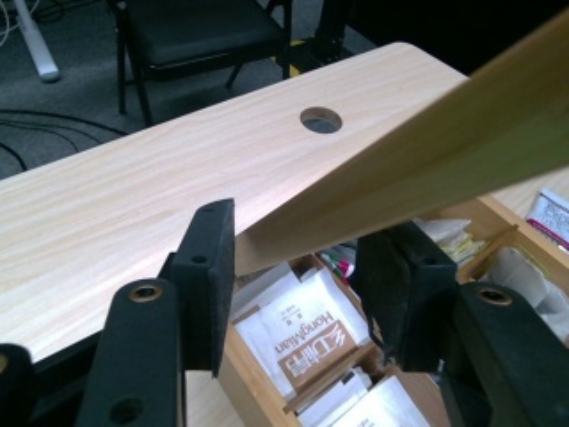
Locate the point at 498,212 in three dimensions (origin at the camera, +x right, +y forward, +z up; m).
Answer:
(0.155, 0.288, 0.001)

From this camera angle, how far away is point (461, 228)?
0.293m

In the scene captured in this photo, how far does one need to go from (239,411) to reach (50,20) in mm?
2062

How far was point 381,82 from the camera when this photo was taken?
20.45 inches

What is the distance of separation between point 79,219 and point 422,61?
1.643ft

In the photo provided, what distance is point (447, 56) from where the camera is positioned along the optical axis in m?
1.251

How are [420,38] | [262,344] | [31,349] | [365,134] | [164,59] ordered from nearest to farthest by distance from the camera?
1. [262,344]
2. [31,349]
3. [365,134]
4. [164,59]
5. [420,38]

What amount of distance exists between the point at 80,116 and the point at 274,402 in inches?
55.89

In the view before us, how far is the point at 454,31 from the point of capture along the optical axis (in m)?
1.203

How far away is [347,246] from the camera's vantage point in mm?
245

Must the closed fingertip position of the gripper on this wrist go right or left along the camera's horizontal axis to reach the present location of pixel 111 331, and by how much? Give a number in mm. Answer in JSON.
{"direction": "left", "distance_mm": 31}

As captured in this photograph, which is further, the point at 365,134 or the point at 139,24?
the point at 139,24

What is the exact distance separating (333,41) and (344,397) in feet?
5.289

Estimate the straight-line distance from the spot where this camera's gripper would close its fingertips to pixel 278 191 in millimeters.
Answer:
262

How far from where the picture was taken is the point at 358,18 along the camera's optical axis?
1575 millimetres

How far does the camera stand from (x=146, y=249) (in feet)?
1.031

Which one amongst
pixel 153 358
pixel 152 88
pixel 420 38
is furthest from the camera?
pixel 152 88

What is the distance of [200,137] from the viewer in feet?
1.342

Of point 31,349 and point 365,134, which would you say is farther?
point 365,134

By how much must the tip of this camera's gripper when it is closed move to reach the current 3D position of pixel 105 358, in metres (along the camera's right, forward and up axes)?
(-0.029, -0.060, -0.013)

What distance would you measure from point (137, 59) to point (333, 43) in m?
0.955

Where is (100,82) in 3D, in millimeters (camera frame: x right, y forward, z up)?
(-716, 1459, 508)

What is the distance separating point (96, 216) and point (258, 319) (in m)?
0.193

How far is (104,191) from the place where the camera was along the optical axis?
0.346 meters

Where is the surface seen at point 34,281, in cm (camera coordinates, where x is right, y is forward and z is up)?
(-19.1, 28.4, -5.2)

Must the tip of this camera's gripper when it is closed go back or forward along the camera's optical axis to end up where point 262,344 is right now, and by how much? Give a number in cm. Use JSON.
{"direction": "forward", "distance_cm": 10.0}

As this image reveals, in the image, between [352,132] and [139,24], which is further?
[139,24]
